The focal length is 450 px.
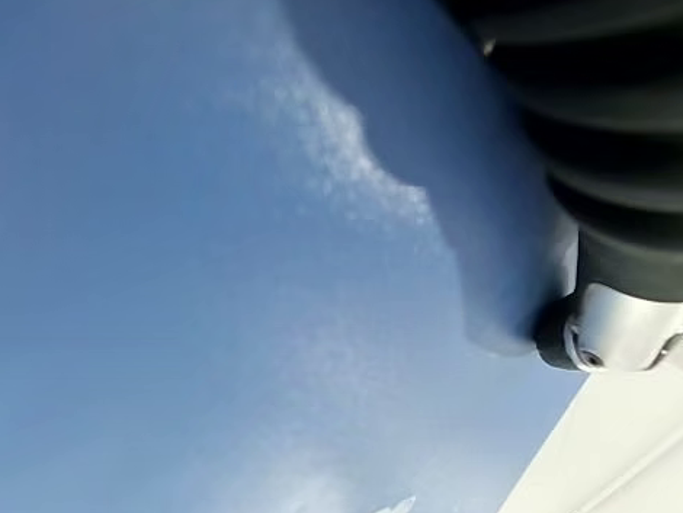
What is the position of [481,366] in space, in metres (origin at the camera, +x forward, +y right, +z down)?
(0.109, 0.035, 0.028)

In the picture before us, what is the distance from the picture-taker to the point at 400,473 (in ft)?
0.36

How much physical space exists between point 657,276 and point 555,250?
0.03 metres

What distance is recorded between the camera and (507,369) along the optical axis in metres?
0.12

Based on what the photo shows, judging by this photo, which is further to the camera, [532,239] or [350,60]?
[532,239]

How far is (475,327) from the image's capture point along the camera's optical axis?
0.328 feet

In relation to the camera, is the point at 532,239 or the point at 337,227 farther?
the point at 532,239

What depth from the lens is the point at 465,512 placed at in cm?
13.2

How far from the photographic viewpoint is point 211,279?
64 millimetres

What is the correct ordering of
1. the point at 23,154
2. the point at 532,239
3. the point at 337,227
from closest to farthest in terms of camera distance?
1. the point at 23,154
2. the point at 337,227
3. the point at 532,239

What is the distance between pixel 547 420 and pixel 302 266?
11.2cm

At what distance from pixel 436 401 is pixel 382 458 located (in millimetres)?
19

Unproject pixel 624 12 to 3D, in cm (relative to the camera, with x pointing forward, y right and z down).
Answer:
(4.4, 2.7, -2.3)

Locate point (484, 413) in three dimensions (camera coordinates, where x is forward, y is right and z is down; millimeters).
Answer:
(119, 40, 43)

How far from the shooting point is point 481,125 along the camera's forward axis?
0.243 feet

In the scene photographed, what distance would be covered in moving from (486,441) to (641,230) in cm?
8.6

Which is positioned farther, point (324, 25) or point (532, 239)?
point (532, 239)

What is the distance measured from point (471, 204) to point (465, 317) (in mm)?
28

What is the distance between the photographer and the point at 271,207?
2.53 inches

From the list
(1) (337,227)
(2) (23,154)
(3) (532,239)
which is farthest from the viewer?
(3) (532,239)

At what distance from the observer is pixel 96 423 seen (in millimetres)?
63

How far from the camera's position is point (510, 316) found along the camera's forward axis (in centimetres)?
10.5
